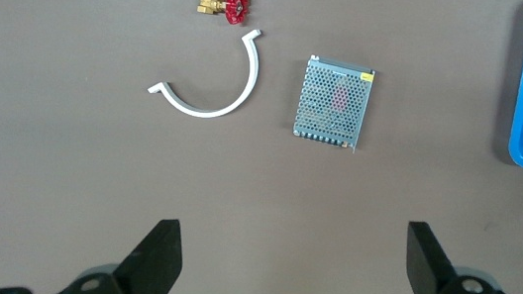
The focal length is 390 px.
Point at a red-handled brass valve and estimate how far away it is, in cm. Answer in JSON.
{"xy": [212, 3], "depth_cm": 57.6}
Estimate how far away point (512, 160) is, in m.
0.615
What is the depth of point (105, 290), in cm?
10.2
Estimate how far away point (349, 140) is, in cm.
58.5
